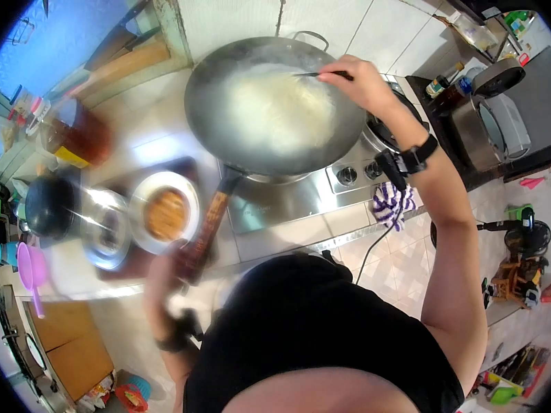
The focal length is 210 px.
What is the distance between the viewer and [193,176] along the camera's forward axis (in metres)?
0.512

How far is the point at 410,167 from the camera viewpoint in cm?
25.9

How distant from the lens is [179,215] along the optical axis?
1.544ft

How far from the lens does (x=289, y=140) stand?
1.428 ft

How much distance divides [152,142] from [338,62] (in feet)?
1.767

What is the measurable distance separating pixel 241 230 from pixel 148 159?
34.1 centimetres

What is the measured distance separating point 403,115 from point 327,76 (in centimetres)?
13.1

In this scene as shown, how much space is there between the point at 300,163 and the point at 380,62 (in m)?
0.673

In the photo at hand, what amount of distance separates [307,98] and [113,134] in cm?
60.0

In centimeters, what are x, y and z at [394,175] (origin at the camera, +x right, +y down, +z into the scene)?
(18.8, -4.9, 29.4)

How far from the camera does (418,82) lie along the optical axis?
68.7 cm

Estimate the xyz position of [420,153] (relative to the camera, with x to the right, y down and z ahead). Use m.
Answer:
(0.197, -0.073, 0.231)

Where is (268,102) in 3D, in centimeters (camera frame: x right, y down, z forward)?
(-1.7, -24.0, 44.4)

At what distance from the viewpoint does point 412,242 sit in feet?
4.647

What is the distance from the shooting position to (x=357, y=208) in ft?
1.841

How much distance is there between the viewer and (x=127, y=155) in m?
0.504

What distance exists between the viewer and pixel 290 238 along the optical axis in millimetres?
513
